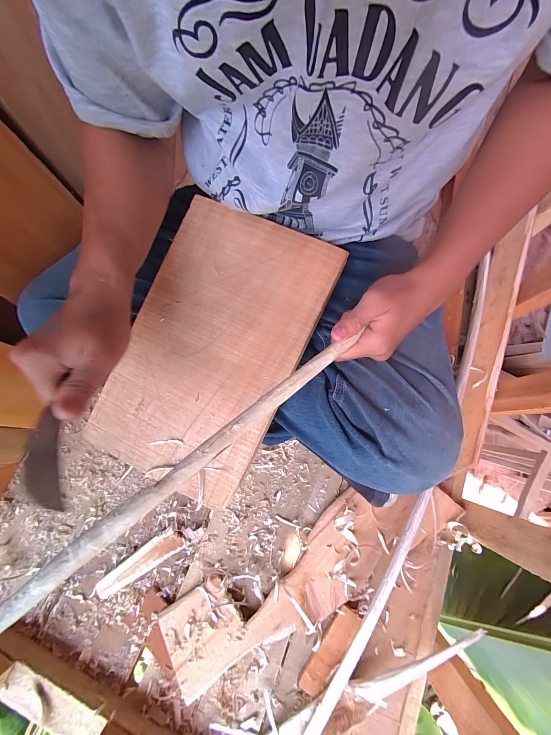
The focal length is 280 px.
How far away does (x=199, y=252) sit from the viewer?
33.9cm

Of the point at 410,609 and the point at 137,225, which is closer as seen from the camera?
the point at 137,225

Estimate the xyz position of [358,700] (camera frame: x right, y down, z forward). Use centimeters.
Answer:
(10.8, 43.3, 36.4)

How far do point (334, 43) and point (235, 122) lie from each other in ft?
0.44

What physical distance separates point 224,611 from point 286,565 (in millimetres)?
107

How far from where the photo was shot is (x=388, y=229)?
0.34 meters

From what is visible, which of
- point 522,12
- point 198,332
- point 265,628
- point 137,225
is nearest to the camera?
point 522,12

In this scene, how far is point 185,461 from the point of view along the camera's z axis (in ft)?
0.58

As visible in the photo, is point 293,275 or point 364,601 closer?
point 293,275

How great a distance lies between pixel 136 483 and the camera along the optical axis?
1.537 ft

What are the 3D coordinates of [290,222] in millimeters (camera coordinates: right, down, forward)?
(18, -180, 348)

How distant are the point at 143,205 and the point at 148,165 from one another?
50 mm

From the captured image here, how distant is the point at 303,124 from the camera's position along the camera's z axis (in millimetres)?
225

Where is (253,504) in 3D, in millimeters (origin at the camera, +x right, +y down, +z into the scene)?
(-37, 225, 461)

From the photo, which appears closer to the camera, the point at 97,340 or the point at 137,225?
the point at 97,340

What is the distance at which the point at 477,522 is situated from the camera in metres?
0.41

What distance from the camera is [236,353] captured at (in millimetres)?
320

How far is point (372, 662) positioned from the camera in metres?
0.40

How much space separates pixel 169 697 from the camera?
0.39 m

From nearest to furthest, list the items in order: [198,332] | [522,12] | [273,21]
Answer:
[522,12] < [273,21] < [198,332]

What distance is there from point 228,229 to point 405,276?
208mm

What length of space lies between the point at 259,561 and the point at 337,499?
154 mm

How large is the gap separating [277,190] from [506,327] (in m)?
0.46
